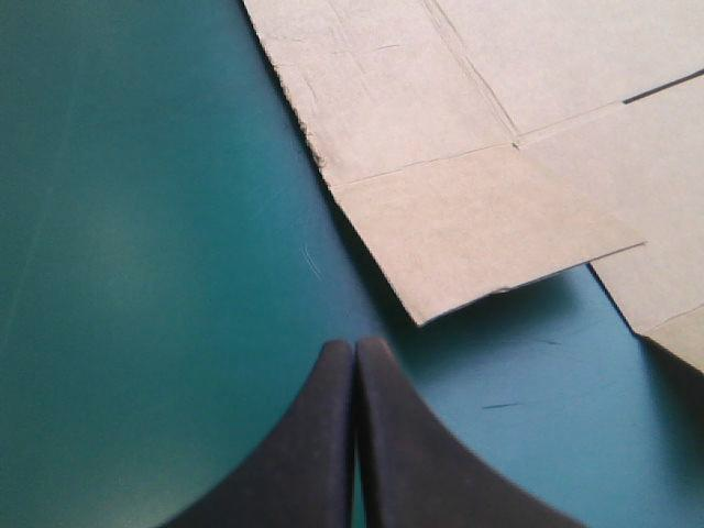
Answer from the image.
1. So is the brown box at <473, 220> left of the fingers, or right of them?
right
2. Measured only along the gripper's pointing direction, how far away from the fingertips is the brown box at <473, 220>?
12.2 cm
